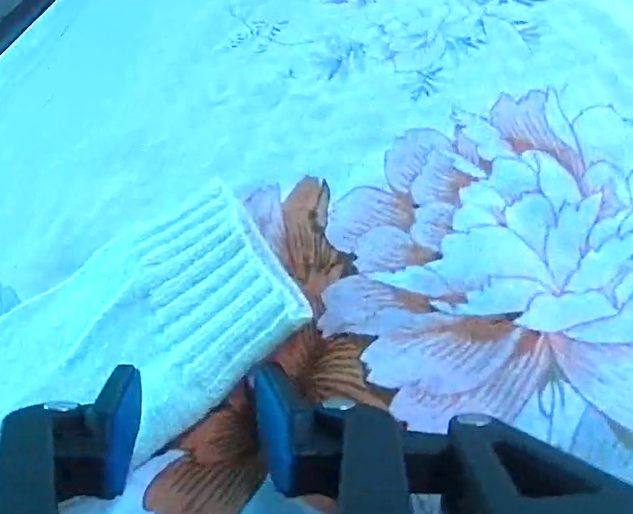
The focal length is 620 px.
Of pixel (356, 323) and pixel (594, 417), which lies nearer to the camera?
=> pixel (594, 417)
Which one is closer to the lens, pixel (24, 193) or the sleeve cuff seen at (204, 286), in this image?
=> the sleeve cuff seen at (204, 286)
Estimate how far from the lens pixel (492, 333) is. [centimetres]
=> around 12.9 cm
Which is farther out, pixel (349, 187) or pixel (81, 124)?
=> pixel (81, 124)
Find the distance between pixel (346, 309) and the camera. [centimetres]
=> around 14.7 cm
